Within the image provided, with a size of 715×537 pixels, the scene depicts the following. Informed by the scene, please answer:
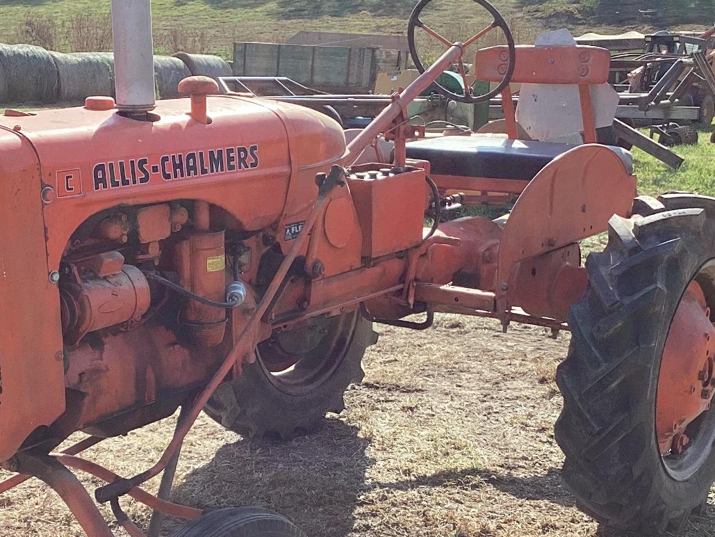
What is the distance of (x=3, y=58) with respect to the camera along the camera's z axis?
61.7ft

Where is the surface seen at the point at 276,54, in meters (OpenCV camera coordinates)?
(-1.22, -3.17, 16.58)

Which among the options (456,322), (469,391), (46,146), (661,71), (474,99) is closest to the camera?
(46,146)

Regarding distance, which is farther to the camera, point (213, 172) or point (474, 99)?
point (474, 99)

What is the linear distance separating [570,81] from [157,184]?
7.78 ft

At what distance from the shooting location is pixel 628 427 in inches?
129

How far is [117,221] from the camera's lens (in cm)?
266

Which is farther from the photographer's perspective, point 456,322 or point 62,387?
point 456,322

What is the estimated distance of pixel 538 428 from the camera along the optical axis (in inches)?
185

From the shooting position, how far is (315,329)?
4.43 m

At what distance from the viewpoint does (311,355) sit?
4.63 m

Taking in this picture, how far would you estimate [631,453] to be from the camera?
10.9 ft

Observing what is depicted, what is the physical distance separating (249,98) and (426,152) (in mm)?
1399

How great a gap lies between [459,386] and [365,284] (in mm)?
1670

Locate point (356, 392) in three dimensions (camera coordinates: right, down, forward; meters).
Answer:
(-0.01, 0.59, 5.19)

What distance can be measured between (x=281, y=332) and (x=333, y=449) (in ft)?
2.36

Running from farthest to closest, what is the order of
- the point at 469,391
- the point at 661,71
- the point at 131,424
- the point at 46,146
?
the point at 661,71, the point at 469,391, the point at 131,424, the point at 46,146

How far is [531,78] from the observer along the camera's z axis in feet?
15.0

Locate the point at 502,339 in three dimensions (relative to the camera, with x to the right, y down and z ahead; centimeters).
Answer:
(80, 39, 605)

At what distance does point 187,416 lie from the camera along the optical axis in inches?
116

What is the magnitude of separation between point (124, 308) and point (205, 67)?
51.9 ft

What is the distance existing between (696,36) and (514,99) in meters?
13.7

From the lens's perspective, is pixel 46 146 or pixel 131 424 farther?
pixel 131 424
